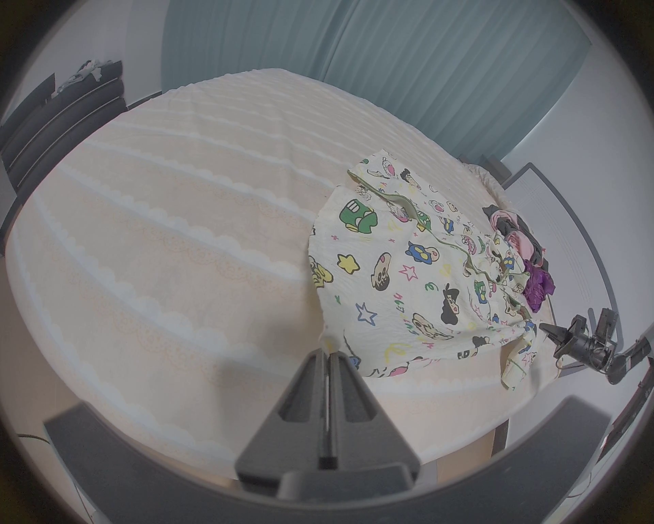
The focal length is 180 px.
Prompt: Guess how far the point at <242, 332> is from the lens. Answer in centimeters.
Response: Estimated at 11.8 cm.

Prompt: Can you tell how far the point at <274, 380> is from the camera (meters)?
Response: Depth: 0.110 m.

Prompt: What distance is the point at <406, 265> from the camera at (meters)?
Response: It's 0.211 m away.

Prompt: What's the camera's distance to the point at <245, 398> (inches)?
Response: 3.8 in from the camera.

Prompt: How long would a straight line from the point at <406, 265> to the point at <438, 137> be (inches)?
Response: I'd say 64.8 in.

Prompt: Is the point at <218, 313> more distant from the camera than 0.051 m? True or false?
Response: True.

